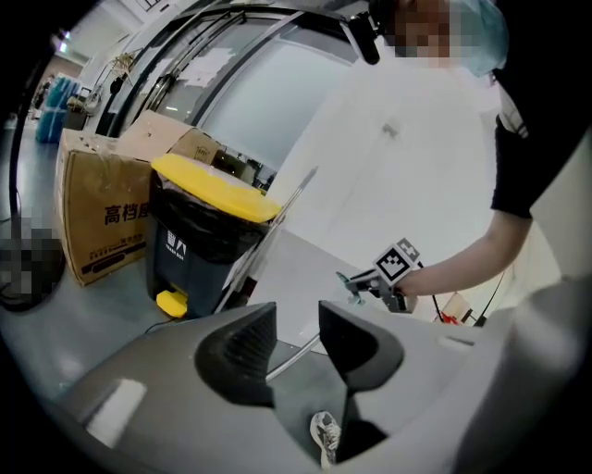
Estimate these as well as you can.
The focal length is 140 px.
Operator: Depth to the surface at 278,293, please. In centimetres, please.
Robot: 51.7 cm
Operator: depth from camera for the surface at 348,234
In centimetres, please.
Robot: 67.6 cm
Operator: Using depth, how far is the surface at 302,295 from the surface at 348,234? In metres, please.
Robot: 0.370 m
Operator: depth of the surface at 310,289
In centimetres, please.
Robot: 50.9 cm
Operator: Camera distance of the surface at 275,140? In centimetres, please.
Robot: 88.1 cm
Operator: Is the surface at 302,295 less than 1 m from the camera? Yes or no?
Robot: yes
